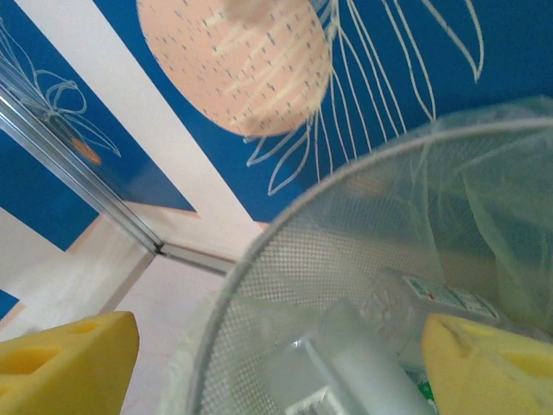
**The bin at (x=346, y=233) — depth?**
22.8cm.

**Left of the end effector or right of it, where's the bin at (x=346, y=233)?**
Right.

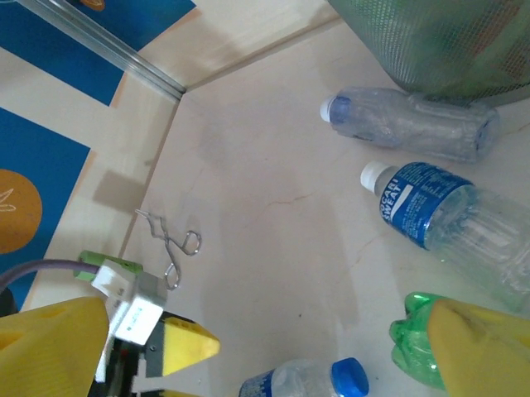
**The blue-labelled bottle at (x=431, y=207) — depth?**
23.7cm.

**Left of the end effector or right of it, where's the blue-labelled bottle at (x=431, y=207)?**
Right.

